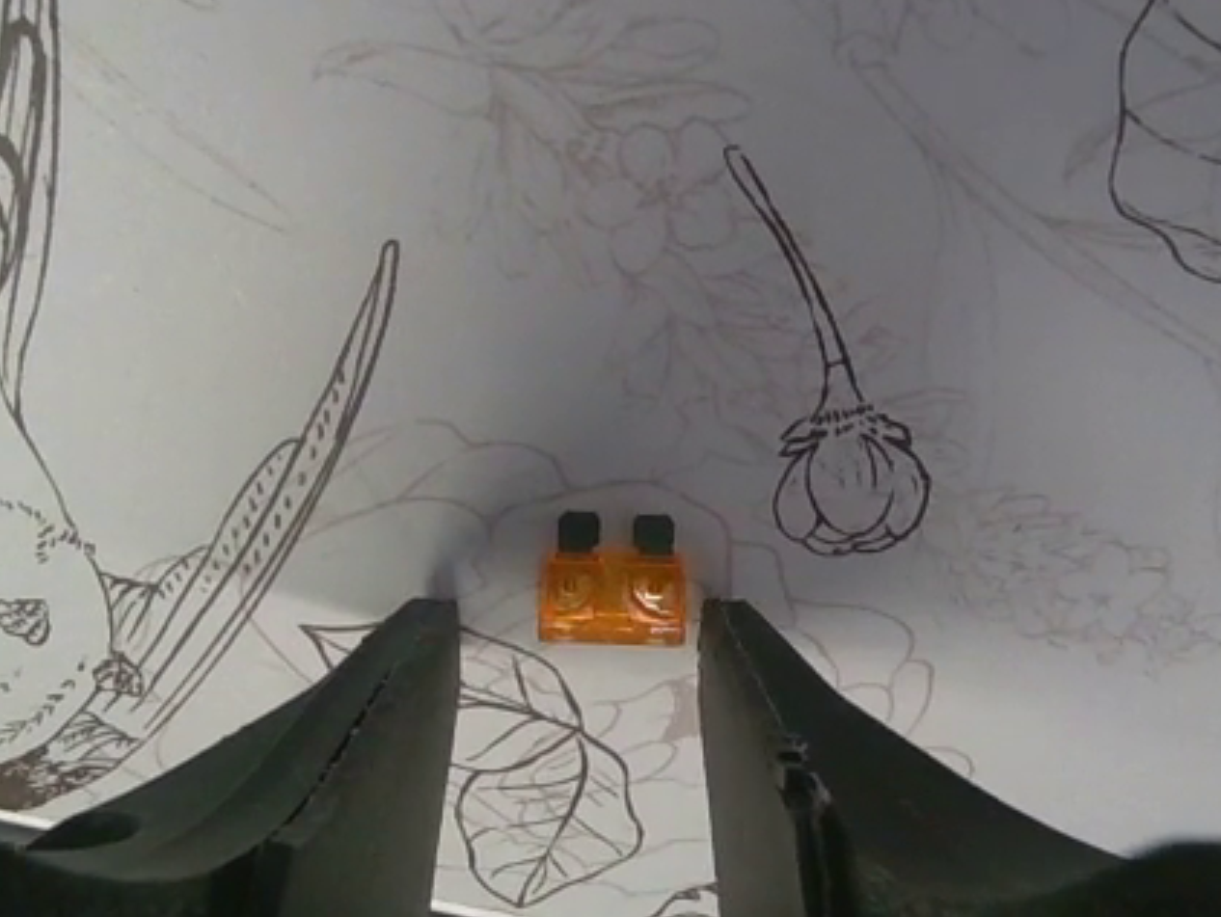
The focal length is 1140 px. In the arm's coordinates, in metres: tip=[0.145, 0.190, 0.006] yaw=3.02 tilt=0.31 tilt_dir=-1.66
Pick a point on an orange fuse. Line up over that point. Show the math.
Orange fuse: pixel (597, 597)
Where the gripper would land: (547, 627)
Offset right in the picture ~ 0.007 m
Offset up in the picture ~ 0.006 m
Picture right, in the arm's axes = (cos(yaw), sin(yaw)) = (cos(3.02), sin(3.02)) = (-0.993, 0.121)
Picture up, in the arm's axes = (-sin(yaw), cos(yaw)) = (-0.121, -0.993)
Move = offset right * picture right + offset up * picture up = 0.007 * (-0.993, 0.121) + 0.006 * (-0.121, -0.993) = (-0.008, -0.005) m
New position = tip + move = (0.145, 0.190) + (-0.008, -0.005) = (0.137, 0.185) m
Distance to move = sqrt((-0.008)**2 + (-0.005)**2) = 0.009 m
Lined up before moving (within 0.02 m)? 0.009 < 0.02, so yes
